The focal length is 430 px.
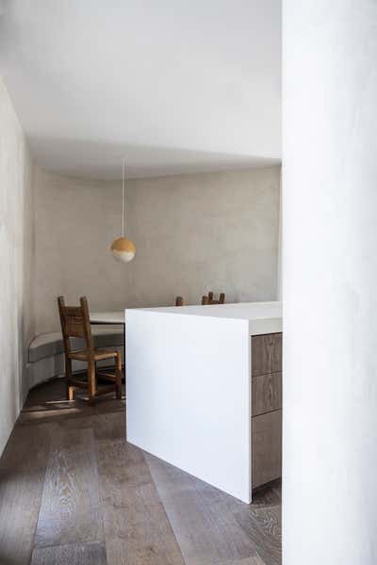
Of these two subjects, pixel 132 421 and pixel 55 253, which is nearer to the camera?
pixel 132 421

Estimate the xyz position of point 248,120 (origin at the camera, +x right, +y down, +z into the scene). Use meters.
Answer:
(0.52, -1.42, 3.76)

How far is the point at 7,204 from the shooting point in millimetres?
2910

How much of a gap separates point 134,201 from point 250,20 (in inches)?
150

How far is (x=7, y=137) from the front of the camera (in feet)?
9.65

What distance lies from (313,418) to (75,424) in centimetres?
252

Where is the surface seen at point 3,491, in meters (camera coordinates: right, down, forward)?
(-0.88, 0.99, 2.05)

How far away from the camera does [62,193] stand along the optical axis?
5.44 m

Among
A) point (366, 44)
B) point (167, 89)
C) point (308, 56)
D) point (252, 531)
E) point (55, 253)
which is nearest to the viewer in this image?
point (366, 44)

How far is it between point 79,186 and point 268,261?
260cm

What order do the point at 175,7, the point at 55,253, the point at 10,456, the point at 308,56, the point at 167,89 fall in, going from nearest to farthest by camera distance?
1. the point at 308,56
2. the point at 175,7
3. the point at 10,456
4. the point at 167,89
5. the point at 55,253

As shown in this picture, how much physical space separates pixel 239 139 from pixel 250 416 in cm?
313

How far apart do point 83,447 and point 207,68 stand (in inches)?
98.9

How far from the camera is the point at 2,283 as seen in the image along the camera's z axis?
8.93ft

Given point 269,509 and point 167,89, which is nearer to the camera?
point 269,509

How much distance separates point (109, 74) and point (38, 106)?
0.78 metres

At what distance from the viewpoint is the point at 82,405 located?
11.7 feet

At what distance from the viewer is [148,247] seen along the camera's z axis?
5883mm

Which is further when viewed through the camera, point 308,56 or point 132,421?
point 132,421

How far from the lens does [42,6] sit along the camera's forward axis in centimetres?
211

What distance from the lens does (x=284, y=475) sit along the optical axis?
110 cm

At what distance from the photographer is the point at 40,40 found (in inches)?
95.2

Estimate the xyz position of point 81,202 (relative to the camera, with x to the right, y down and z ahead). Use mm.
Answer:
(-1388, -1034, 5609)
